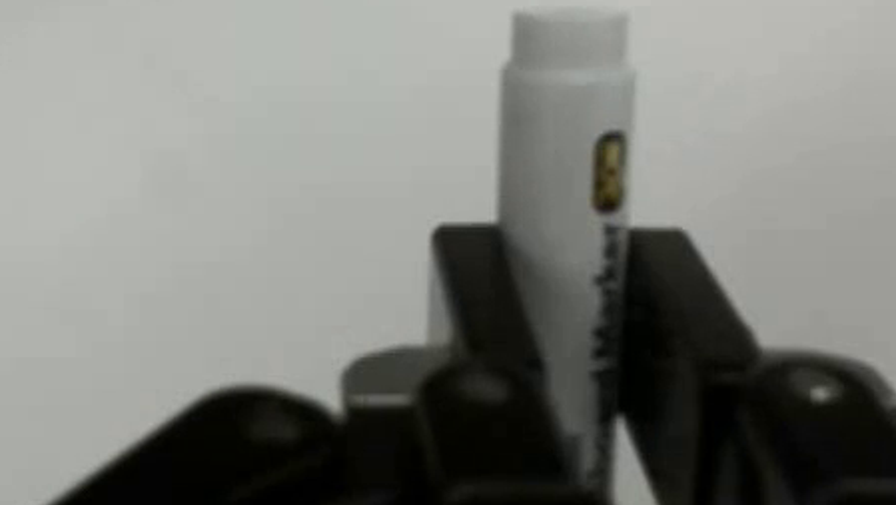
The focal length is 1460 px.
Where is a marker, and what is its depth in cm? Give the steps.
Position in the image: (569, 82)
Edge pixels: (505, 243), (625, 249)
Size in the image = sqrt((625 - 505)**2 + (249 - 243)**2) = 120 px
Physical size ~ 1.3 cm
Distance = focal length * physical size / size in the image = 1460 * 1.3 / 120 = 15.8 cm
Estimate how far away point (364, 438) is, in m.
0.13
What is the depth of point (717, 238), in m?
0.38
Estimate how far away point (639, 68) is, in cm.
38.6
